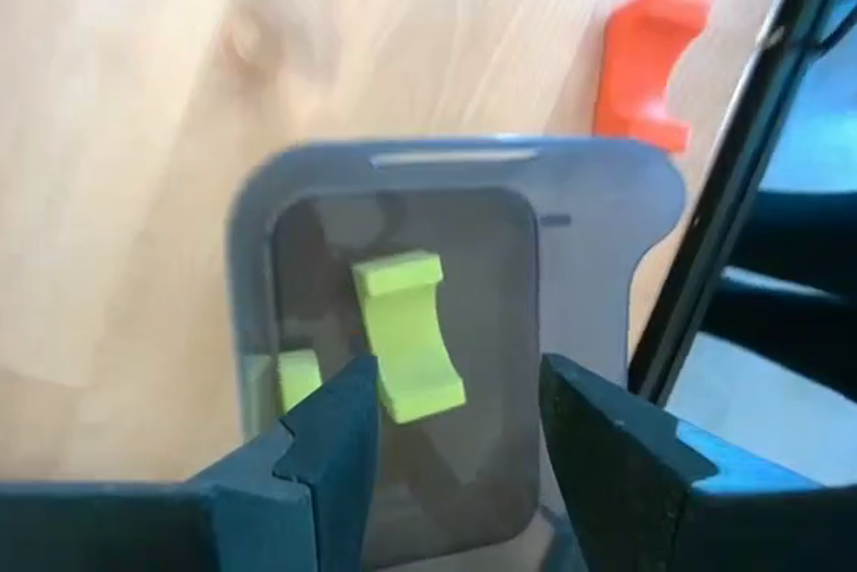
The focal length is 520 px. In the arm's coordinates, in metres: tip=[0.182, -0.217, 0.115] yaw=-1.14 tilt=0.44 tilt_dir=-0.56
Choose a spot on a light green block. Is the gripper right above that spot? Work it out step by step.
Light green block: at (397, 278)
Where the gripper would land: (326, 308)
Gap right in the picture: about 0.021 m
Gap up in the picture: about 0.014 m
Picture right, in the arm's axes = (cos(yaw), sin(yaw)) = (cos(-1.14), sin(-1.14)) = (0.418, -0.909)
Picture up, in the arm's axes = (-sin(yaw), cos(yaw)) = (0.909, 0.418)
Move = gap right * picture right + gap up * picture up = 0.021 * (0.418, -0.909) + 0.014 * (0.909, 0.418) = (0.022, -0.013) m
New position = tip + move = (0.182, -0.217) + (0.022, -0.013) = (0.204, -0.230) m
Length of the move = sqrt(0.022^2 + (-0.013)^2) = 0.026 m
Lined up (within 0.02 m)? 0.026 >= 0.02, so no
